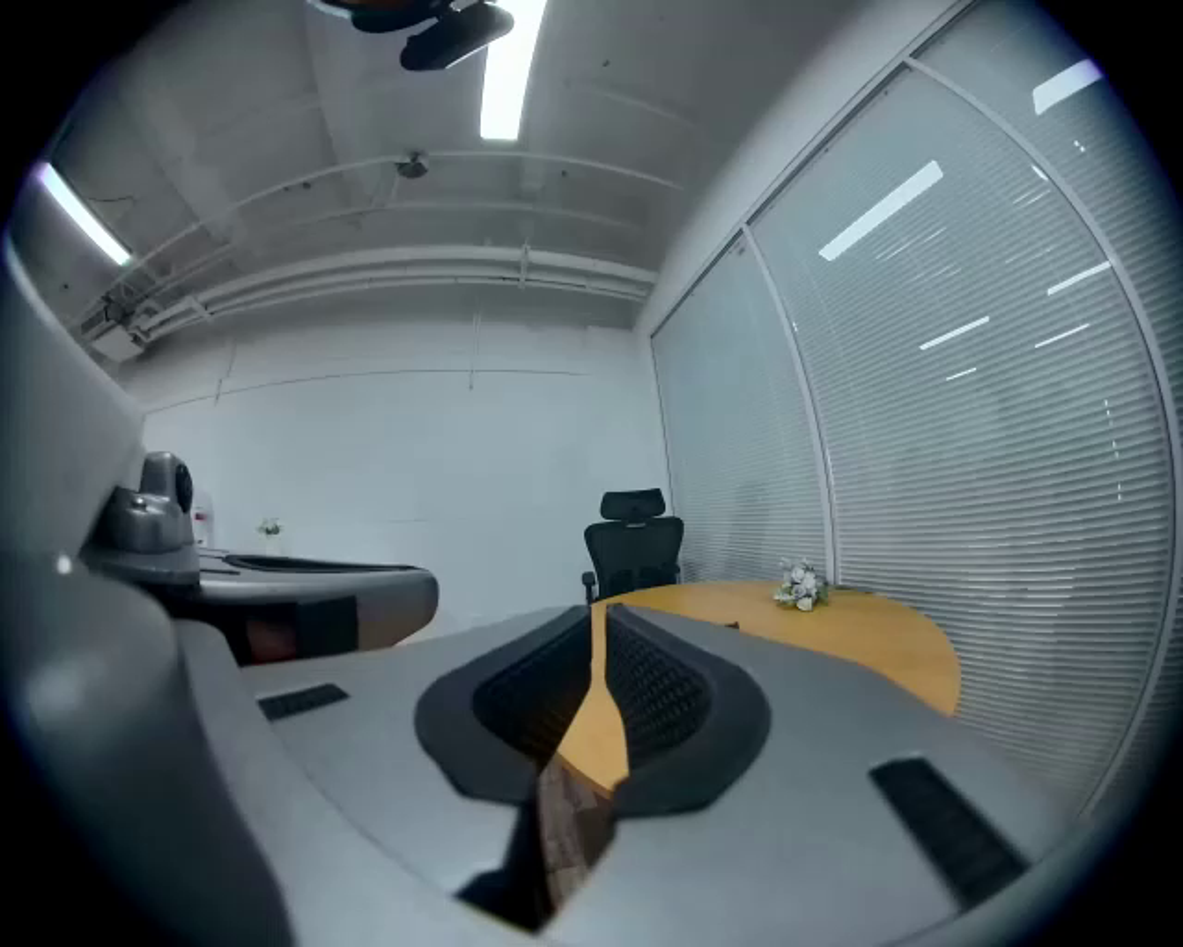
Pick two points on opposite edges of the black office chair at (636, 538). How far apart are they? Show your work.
Real size ≈ 48.7 cm
Endpoints: (588, 548), (682, 529)
Size in the image = √((682 - 588)² + (548 - 529)²) = 96 px
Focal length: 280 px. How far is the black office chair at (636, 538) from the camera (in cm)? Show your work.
Distance = focal length × real size / size in the image = 280 × 48.7 / 96 = 142.0 cm
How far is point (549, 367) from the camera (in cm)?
203.3
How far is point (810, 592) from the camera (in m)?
0.625
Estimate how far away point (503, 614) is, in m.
1.659
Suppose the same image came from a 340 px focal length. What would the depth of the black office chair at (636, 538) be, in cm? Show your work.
Distance = focal length × real size / size in the image = 340 × 48.7 / 96 = 172.5 cm
